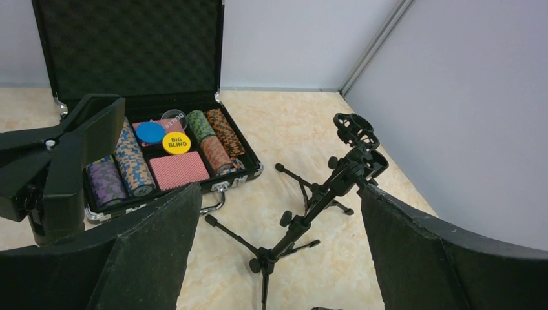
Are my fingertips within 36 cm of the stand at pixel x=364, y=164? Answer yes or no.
Yes.
